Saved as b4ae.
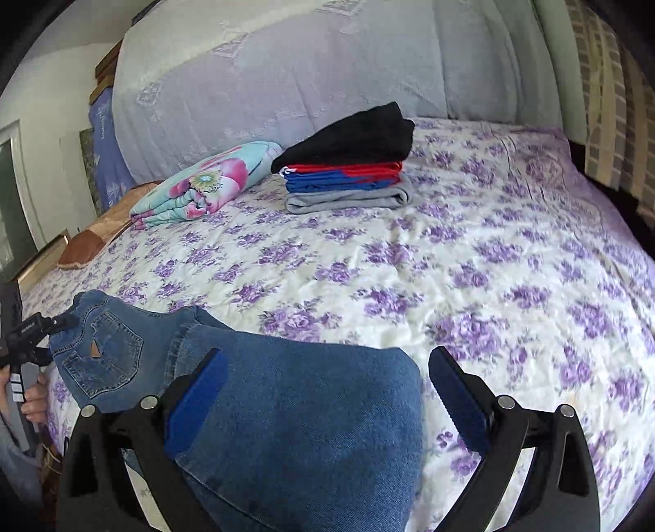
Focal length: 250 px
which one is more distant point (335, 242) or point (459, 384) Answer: point (335, 242)
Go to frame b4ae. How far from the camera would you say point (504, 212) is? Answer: 0.370 m
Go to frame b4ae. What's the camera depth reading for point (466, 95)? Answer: 0.516 m
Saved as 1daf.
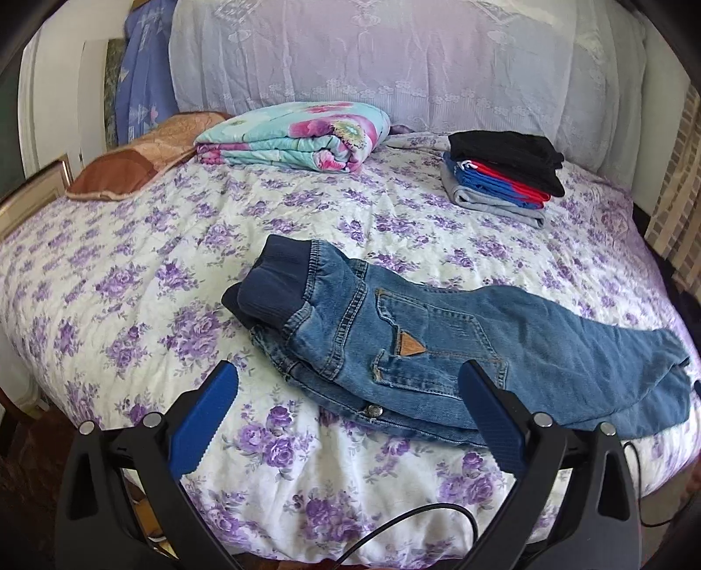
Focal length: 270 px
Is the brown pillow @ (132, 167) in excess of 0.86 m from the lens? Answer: no
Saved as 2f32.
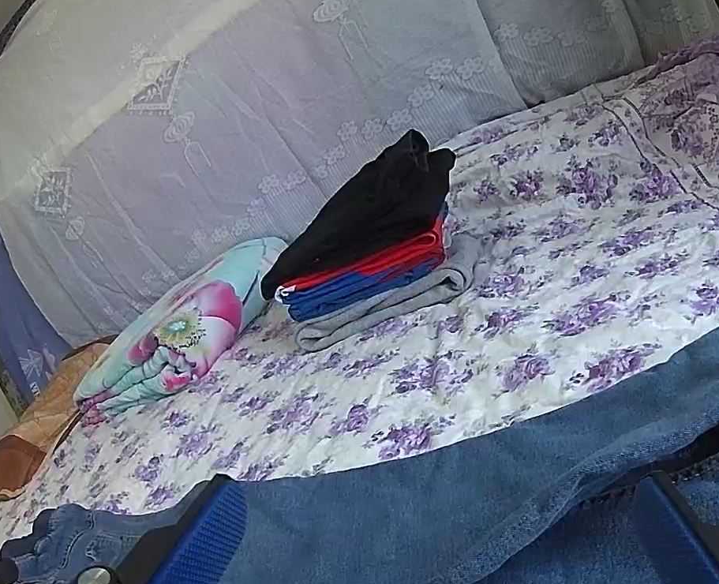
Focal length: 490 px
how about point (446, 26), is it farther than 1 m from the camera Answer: no
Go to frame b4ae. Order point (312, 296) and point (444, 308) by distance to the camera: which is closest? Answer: point (444, 308)
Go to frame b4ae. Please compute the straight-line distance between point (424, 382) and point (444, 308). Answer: 0.085 m
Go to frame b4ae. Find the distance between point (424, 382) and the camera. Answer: 0.163 m
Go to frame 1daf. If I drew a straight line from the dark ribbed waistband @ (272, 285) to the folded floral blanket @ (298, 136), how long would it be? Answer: 0.461 m
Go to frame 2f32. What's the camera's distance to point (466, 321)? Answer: 0.485 m
